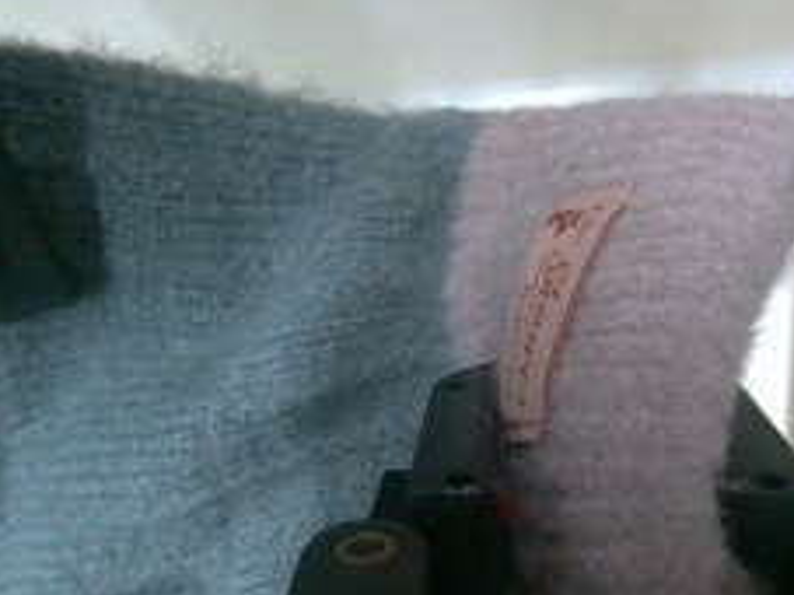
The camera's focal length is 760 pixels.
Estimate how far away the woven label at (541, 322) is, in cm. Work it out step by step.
True size ≈ 3.2 cm
Edge pixels: (504, 425), (589, 195)
Apparent size = √((589 − 504)² + (425 − 195)²) = 245 px
Depth = focal length × true size ÷ apparent size = 760 × 3.2 ÷ 245 = 9.9 cm
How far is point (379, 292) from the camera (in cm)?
12.4
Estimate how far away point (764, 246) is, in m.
0.091
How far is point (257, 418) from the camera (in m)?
0.121
